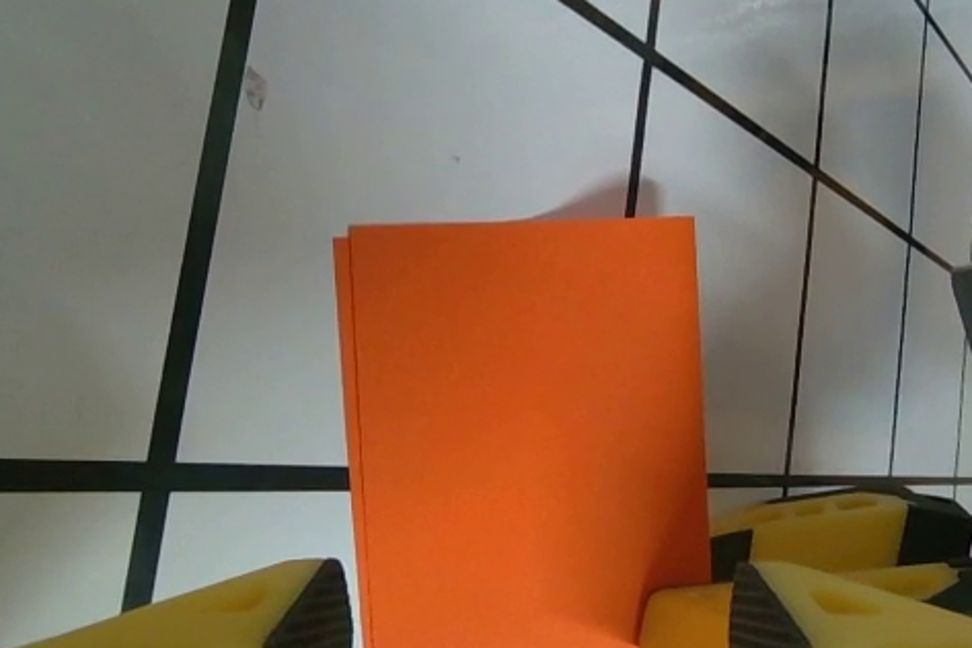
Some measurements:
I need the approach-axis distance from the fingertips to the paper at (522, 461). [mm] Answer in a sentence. Moving straight along its axis, the tool tip reaches the level of the paper at (522, 461) after 59 millimeters.
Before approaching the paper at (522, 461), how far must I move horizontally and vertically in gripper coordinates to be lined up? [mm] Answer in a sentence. To line the gripper up with the paper at (522, 461) in its own frame, it should move 3 millimeters to the left and 26 millimeters down.
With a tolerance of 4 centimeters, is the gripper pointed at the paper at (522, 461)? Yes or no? Yes
